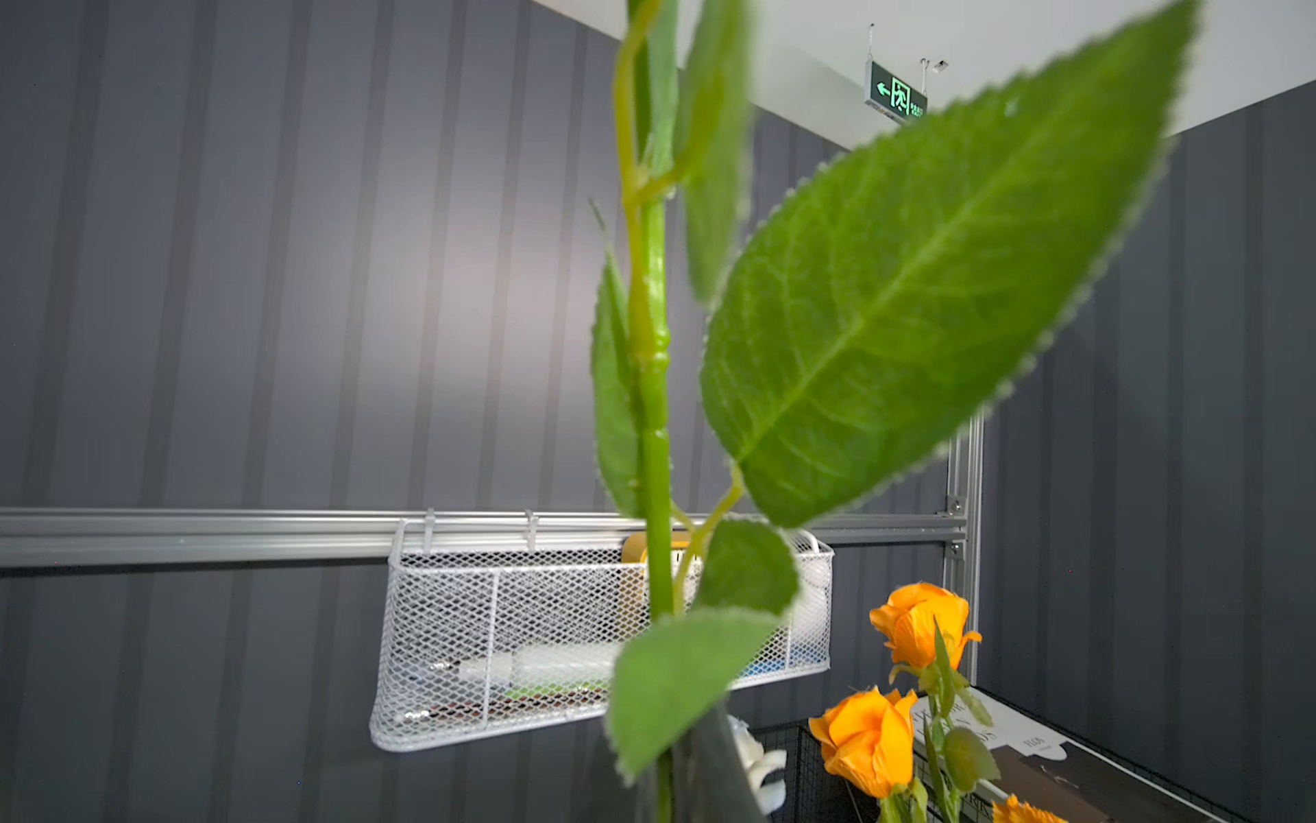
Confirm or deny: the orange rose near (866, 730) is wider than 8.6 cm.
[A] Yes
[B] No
B
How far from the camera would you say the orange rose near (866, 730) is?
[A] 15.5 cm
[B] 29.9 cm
B
